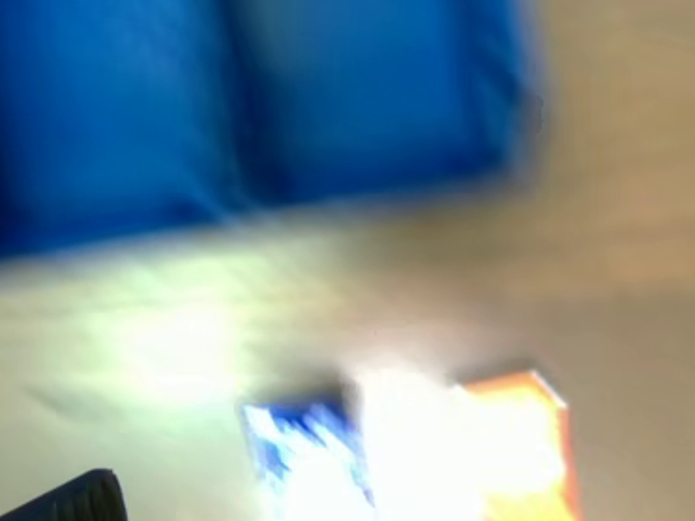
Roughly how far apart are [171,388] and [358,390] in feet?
0.256

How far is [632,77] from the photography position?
260mm

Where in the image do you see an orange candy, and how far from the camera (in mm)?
(527,460), 256 mm

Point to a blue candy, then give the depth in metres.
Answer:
(313, 499), 0.240 metres

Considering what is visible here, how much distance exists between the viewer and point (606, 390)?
0.256 metres

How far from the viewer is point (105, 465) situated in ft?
0.843

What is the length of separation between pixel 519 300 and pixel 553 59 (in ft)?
0.348

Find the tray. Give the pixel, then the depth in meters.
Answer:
(193, 85), 0.258 meters

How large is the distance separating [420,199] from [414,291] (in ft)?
0.128

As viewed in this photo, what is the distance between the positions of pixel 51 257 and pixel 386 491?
16.4 centimetres

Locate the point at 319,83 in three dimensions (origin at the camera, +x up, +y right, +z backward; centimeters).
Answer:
(7.3, -1.1, -25.7)

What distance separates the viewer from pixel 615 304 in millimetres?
257

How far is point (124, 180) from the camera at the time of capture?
10.09 inches

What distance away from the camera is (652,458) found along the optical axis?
0.837 feet

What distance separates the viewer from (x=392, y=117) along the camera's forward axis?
0.255m

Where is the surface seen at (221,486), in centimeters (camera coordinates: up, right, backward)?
(-9.5, -5.2, -25.6)

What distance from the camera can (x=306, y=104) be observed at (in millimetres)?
257
